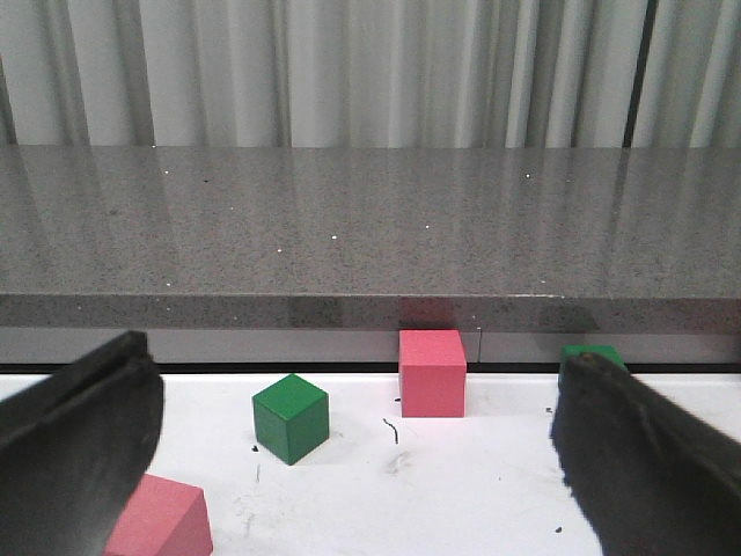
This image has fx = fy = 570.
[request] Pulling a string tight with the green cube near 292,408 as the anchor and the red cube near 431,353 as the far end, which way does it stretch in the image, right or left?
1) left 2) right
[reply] 2
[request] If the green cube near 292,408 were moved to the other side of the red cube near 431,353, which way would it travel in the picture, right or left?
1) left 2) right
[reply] 2
